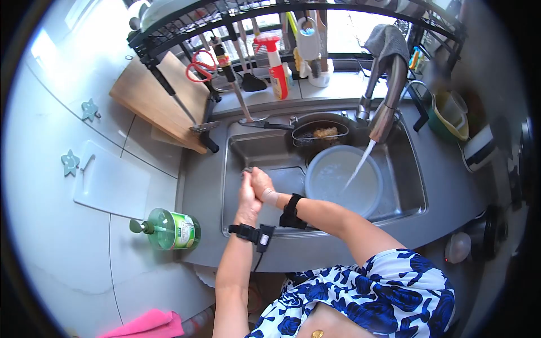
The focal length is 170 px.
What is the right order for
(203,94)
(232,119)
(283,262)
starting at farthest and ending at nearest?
(232,119)
(203,94)
(283,262)

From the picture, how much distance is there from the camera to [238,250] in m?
0.359

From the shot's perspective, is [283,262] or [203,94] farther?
[203,94]

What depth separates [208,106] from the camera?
61.6cm

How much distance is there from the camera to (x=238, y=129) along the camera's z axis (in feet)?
2.317

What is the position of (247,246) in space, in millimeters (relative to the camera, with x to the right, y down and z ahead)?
(-53, 202, 378)

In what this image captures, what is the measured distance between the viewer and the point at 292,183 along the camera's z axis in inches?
30.70

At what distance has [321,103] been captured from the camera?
630mm

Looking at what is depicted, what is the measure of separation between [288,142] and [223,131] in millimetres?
280

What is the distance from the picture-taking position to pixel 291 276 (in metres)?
0.441

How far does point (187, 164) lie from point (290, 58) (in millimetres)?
559

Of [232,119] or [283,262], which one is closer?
[283,262]

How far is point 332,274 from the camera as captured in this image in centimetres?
27.5

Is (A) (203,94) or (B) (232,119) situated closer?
(A) (203,94)

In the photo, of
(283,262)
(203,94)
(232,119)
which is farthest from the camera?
(232,119)

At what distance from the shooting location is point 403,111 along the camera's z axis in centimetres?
54.6

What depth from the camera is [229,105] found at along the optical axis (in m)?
0.711

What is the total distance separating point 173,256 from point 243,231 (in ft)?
1.159

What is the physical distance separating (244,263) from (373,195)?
1.711ft

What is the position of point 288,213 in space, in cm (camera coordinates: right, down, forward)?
(4.7, 12.6, 41.6)

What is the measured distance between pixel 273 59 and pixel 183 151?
0.492 metres

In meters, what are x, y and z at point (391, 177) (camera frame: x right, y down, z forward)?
(0.580, 0.072, 0.678)

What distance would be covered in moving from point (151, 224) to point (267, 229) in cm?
30.8
